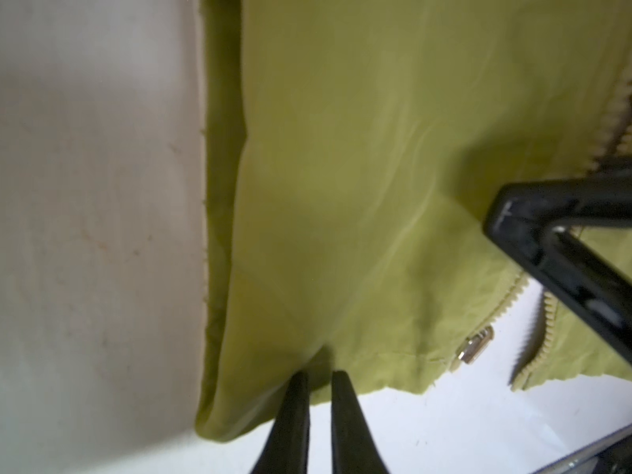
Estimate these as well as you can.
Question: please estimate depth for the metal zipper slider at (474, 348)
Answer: ~12.6 centimeters

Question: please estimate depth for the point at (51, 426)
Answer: ~7.5 centimeters

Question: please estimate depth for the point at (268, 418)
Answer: ~9.6 centimeters

